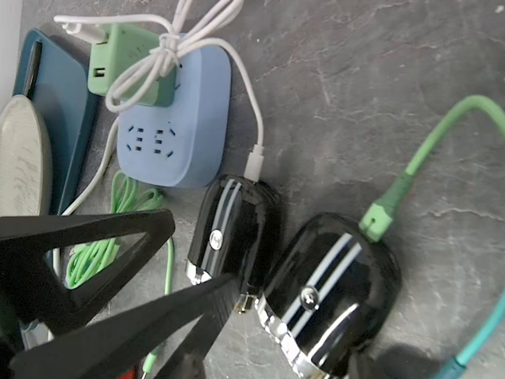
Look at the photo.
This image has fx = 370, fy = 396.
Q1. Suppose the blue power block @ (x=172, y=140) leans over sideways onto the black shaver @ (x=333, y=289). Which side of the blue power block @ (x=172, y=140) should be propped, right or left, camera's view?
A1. Right

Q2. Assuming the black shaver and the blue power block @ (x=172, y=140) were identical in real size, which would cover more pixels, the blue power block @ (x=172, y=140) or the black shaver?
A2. The black shaver

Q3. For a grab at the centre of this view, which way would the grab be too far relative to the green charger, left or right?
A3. Right

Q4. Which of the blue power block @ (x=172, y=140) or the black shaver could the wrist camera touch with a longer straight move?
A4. The blue power block

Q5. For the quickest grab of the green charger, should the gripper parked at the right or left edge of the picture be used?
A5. Left

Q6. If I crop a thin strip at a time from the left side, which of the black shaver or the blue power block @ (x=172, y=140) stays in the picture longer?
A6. The black shaver

